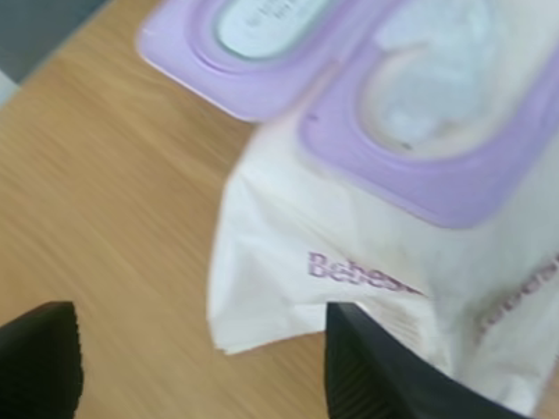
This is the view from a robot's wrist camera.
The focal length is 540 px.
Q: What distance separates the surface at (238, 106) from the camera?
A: The surface at (238, 106) sits about 18 centimetres away.
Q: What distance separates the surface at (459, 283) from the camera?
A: The surface at (459, 283) sits about 15 centimetres away.
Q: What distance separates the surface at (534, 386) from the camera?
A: The surface at (534, 386) sits about 18 centimetres away.
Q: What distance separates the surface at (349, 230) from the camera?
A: The surface at (349, 230) sits about 17 centimetres away.
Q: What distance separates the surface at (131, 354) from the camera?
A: The surface at (131, 354) sits about 23 centimetres away.
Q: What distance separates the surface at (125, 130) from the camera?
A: The surface at (125, 130) sits about 28 centimetres away.
